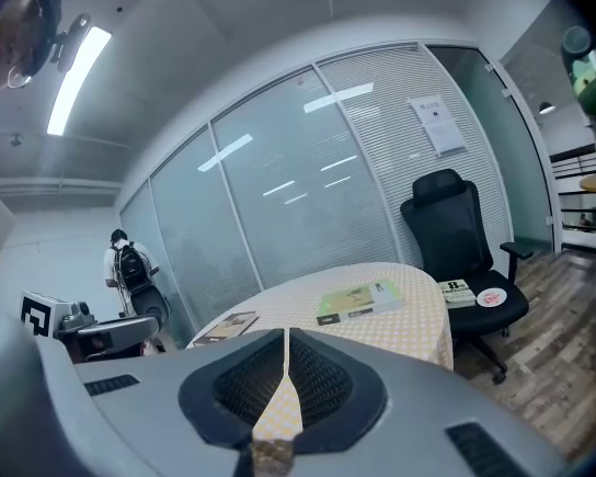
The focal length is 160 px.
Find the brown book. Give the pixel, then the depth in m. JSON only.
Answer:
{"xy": [225, 328], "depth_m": 0.551}

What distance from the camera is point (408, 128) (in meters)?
0.98

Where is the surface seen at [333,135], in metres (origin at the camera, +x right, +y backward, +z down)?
(0.266, -1.111, -0.753)

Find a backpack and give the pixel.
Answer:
[129,263]

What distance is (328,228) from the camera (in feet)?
3.88

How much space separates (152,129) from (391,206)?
281.5cm

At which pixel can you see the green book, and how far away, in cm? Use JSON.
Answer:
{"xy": [360, 301], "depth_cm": 45.5}

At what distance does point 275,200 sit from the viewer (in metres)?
1.25

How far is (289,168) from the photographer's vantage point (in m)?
1.21

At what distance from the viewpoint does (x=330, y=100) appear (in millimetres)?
1085

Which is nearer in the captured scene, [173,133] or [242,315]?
[242,315]

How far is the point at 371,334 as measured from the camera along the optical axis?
1.083 ft

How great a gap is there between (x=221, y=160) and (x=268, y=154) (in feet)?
1.51

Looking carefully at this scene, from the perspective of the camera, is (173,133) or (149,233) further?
(149,233)

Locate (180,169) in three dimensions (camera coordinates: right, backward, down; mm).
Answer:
(-1223, -1448, -747)

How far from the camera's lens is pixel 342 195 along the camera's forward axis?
1.14 metres

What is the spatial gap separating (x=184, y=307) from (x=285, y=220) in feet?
5.23

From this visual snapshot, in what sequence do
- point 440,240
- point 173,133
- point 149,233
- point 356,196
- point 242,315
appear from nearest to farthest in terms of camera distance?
point 242,315 → point 440,240 → point 356,196 → point 173,133 → point 149,233

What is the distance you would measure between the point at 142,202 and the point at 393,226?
2.76 meters

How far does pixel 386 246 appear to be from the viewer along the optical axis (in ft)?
3.60
